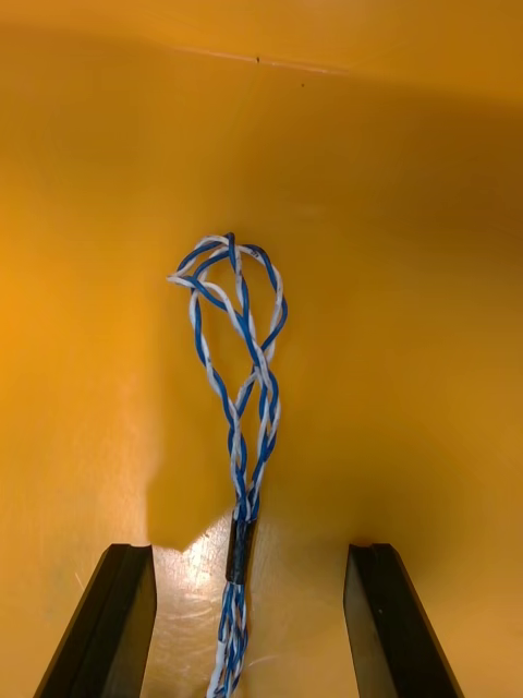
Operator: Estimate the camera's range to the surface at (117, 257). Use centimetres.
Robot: 9.7
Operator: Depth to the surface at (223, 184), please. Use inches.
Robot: 3.5
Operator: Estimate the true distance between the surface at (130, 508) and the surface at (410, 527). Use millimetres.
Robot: 69
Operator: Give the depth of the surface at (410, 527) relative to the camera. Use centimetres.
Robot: 9.8
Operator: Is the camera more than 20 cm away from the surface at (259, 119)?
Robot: No.
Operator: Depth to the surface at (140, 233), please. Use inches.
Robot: 3.7
